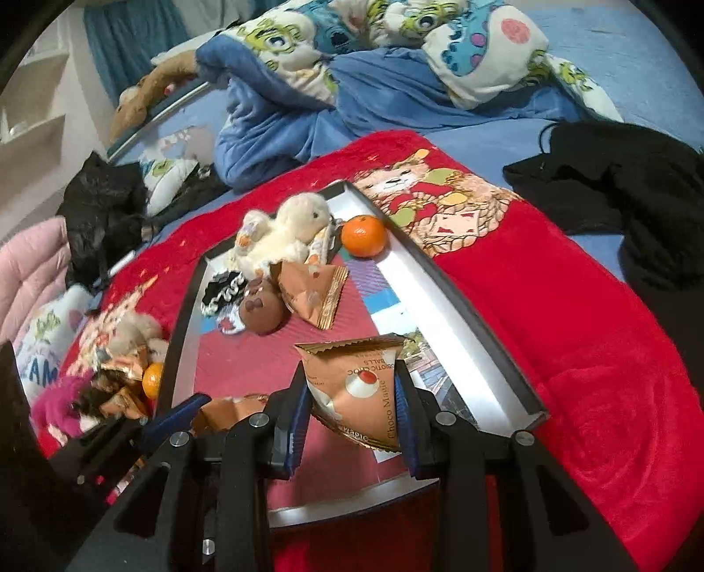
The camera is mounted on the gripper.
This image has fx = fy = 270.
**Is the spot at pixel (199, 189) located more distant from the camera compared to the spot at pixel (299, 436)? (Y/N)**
Y

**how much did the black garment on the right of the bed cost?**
can't tell from a photo

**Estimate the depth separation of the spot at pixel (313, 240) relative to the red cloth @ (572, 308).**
roughly 112 mm

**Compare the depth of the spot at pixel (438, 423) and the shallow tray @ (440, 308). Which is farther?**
the shallow tray @ (440, 308)

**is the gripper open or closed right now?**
It's closed on an item held between its jaws.

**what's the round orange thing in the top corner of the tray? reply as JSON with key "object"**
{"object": "small orange citrus fruit, like a mandarin"}

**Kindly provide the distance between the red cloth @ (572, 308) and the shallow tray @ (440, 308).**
roughly 90 mm

